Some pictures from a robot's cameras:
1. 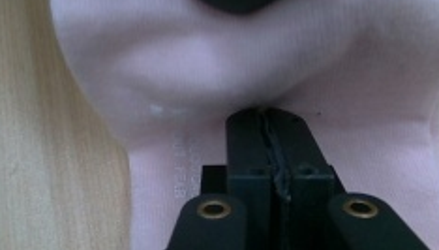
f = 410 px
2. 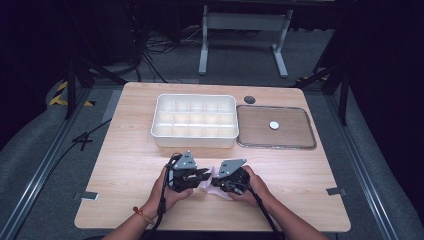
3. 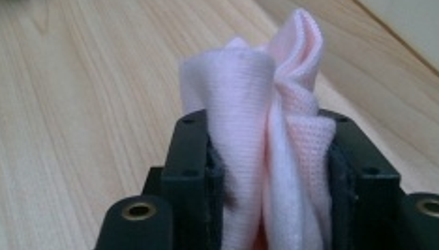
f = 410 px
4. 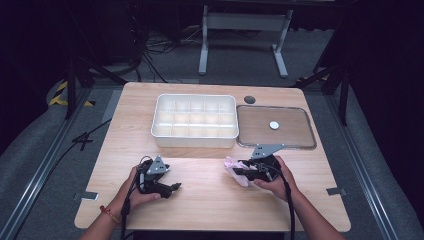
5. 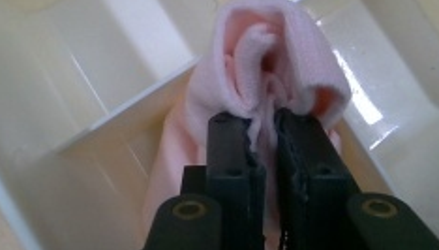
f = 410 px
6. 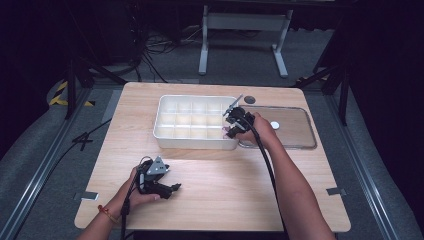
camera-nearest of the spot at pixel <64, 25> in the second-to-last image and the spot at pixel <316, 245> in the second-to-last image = The spot at pixel <316, 245> in the second-to-last image
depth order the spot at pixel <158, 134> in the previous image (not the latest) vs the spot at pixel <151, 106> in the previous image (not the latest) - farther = The spot at pixel <158, 134> in the previous image (not the latest)
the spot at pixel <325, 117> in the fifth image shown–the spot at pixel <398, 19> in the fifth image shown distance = 8.2cm
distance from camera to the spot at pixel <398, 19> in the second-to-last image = 15.0cm
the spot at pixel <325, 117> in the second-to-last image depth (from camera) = 9.2cm
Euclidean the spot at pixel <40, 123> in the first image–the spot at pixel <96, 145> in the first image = 1.9cm
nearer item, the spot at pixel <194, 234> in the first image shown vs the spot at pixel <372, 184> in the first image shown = The spot at pixel <194, 234> in the first image shown
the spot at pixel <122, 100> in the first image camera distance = 9.2cm
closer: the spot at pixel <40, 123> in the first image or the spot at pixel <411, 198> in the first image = The spot at pixel <411, 198> in the first image
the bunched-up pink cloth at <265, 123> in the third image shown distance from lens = 9.2cm
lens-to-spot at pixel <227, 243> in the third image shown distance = 8.7cm
